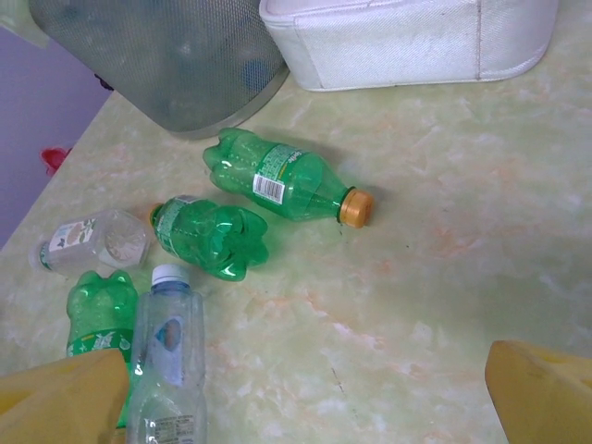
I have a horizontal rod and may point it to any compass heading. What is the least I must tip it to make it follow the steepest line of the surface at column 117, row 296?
70°

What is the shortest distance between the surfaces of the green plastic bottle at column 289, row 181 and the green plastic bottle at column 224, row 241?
11 mm

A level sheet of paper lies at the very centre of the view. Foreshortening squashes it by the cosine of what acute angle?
36°

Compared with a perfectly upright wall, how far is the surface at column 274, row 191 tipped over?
48°

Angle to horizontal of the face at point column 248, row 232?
74°

